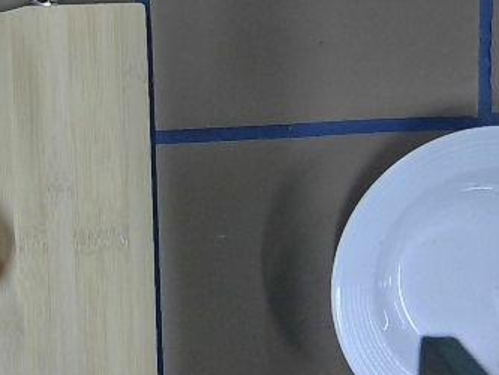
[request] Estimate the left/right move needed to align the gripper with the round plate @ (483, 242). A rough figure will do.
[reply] Right: 0.23 meters
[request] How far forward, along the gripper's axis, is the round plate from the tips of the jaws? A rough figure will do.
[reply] 0.33 meters
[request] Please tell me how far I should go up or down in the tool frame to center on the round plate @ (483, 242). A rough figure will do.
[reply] Down: 0.08 meters
